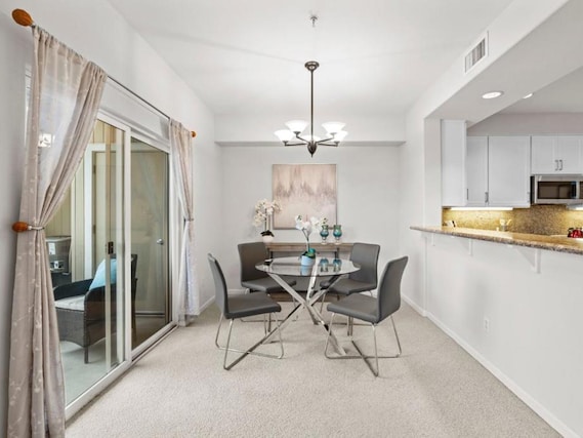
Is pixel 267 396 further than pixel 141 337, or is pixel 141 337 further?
pixel 141 337

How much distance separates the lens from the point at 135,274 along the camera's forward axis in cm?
305

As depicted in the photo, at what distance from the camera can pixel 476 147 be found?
175 inches

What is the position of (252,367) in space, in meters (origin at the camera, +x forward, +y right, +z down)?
(2.74, -0.31, 1.18)

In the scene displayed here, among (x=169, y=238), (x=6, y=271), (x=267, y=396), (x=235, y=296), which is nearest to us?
(x=6, y=271)

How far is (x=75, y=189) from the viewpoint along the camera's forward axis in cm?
219

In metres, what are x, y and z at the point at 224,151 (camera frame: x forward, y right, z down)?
(5.32, -1.02, -1.04)

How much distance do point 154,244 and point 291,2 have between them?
96.6 inches

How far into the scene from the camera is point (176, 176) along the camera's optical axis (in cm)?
354

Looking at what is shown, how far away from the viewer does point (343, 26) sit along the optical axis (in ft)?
8.63

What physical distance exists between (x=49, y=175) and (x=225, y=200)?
3.60 m

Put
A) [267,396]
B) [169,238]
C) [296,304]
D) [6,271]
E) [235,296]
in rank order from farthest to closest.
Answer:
[296,304], [169,238], [235,296], [267,396], [6,271]

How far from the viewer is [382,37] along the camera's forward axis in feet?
9.15

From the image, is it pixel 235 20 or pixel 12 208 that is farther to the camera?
pixel 235 20

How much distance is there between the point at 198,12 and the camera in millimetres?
2500

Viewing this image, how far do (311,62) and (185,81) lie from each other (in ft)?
5.00

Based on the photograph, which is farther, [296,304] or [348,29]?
[296,304]

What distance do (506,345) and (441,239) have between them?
4.49ft

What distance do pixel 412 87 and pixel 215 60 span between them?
2.19 metres

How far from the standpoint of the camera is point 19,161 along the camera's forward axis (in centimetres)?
171

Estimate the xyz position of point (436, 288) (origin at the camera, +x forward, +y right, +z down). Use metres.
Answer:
(3.71, 1.60, 0.77)

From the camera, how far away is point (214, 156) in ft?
16.2

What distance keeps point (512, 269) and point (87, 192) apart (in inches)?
116
